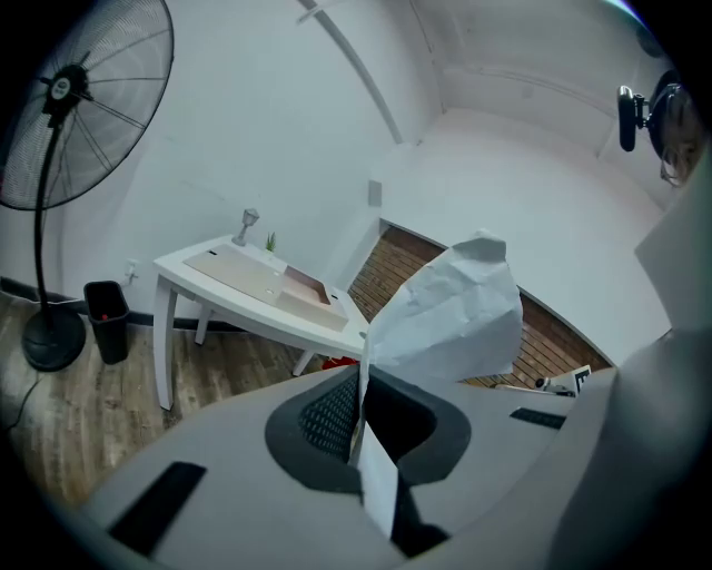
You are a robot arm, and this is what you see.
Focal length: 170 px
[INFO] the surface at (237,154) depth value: 2 ft.
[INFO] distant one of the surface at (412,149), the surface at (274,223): The surface at (412,149).
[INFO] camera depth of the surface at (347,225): 4 ft.
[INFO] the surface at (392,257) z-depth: 5 ft.
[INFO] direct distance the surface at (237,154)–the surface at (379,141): 3 ft.
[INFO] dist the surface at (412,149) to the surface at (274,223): 5 ft.
